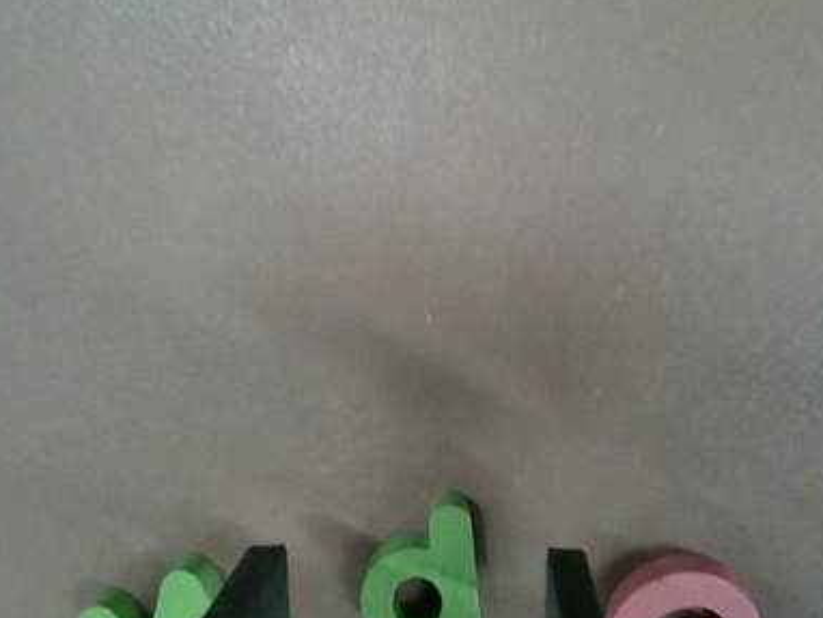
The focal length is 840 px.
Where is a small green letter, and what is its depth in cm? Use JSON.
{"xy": [419, 599], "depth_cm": 17.9}
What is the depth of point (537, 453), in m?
0.173
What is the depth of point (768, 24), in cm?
15.7
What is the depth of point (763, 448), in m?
0.171
